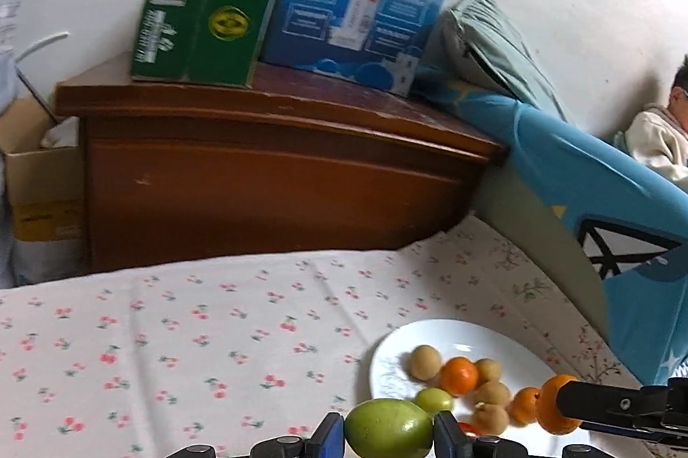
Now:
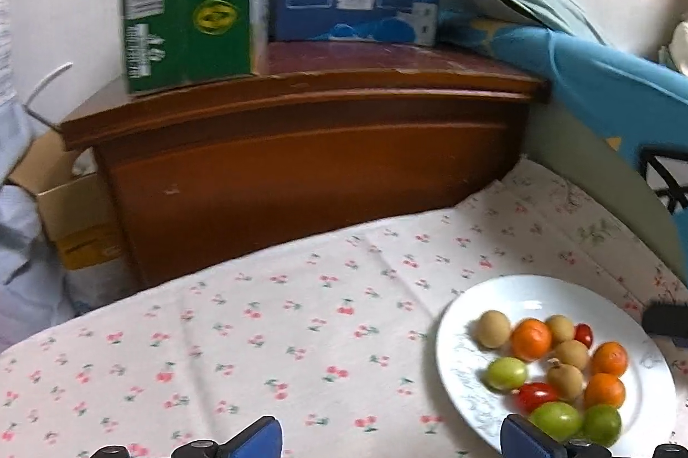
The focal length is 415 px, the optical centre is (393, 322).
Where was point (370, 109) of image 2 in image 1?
[342, 144]
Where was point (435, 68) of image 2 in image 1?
[409, 118]
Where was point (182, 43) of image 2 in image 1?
[192, 40]
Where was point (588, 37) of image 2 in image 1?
[552, 112]
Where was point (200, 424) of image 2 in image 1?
[138, 409]
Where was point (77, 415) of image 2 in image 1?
[15, 380]
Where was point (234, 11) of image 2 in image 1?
[247, 23]
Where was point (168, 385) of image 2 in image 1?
[110, 367]
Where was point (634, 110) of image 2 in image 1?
[582, 184]
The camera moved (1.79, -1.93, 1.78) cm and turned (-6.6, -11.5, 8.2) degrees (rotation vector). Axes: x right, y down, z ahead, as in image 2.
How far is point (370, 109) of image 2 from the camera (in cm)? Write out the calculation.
Same point in image 1: (342, 144)
Lens distortion: too large to triangulate
Depth ~ 35.3 cm
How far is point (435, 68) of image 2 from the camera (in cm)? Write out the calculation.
Same point in image 1: (409, 118)
Lens distortion: too large to triangulate
Depth ~ 33.6 cm
